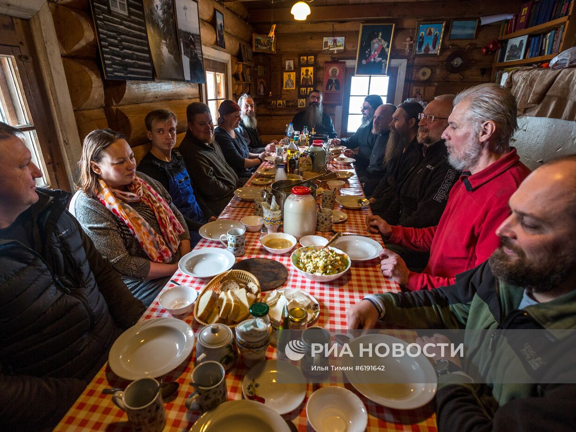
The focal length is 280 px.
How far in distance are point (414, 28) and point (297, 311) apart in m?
6.91

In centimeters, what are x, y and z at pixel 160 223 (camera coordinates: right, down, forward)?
(-85, 5, 182)

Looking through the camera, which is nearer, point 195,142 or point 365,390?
point 365,390

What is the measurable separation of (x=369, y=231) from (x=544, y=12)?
5553 millimetres

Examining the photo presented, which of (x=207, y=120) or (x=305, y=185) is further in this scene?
(x=207, y=120)

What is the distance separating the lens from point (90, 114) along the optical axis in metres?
2.08

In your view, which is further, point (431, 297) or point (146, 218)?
point (146, 218)

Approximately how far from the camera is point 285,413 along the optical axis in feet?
2.48

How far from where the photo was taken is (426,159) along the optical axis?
2.40 metres

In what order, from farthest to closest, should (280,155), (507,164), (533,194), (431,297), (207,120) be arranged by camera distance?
1. (280,155)
2. (207,120)
3. (507,164)
4. (431,297)
5. (533,194)

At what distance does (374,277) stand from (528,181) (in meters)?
0.75

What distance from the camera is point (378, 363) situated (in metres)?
0.92

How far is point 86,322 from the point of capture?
1135 mm

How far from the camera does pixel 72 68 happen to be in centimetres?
187

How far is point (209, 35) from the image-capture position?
4147mm

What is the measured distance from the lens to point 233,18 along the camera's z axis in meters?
5.08

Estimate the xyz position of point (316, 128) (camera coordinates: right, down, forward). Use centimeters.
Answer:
(59, -190, 609)

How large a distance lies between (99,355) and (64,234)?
0.55 metres

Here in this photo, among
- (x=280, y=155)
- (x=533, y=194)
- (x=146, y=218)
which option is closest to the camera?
(x=533, y=194)

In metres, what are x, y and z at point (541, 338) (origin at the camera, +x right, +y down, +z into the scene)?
(0.69, 0.33, 0.80)

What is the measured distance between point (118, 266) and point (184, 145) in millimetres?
1739

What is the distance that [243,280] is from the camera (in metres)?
1.22

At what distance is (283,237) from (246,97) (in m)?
4.05
